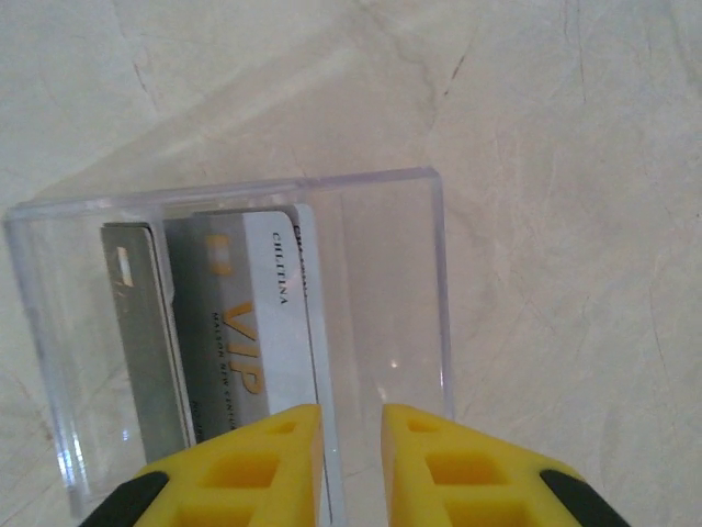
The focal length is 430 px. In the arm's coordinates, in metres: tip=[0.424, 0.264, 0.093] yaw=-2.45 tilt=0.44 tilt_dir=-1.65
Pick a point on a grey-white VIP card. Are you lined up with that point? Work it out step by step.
Grey-white VIP card: at (236, 318)
Spot straight below the gripper: (330, 394)
Error right in the picture ≈ -0.021 m
Error up in the picture ≈ 0.016 m
Picture right, in the arm's axes = (cos(yaw), sin(yaw)) = (cos(-2.45), sin(-2.45)) = (-0.770, -0.638)
Picture up, in the arm's axes = (-sin(yaw), cos(yaw)) = (0.638, -0.770)
Move = error right × picture right + error up × picture up = -0.021 × (-0.770, -0.638) + 0.016 × (0.638, -0.770) = (0.026, 0.001) m
Goal = tip + move = (0.424, 0.264) + (0.026, 0.001) = (0.450, 0.265) m
Distance to move = √(0.026² + 0.001²) = 0.026 m
Lined up (within 0.02 m)? 0.026 ≥ 0.02, so no
